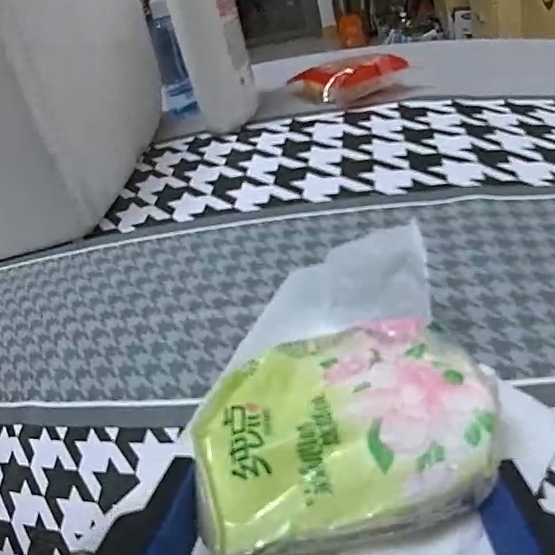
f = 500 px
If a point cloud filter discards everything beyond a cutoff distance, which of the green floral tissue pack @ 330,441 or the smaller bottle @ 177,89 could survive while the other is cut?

The green floral tissue pack.

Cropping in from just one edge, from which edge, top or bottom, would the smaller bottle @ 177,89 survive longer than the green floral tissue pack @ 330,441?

Bottom.

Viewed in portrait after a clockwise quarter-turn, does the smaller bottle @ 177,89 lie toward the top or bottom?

Top.

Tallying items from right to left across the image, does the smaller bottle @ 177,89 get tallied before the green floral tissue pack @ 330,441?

No.

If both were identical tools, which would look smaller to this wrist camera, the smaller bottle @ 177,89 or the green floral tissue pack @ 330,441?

The smaller bottle.

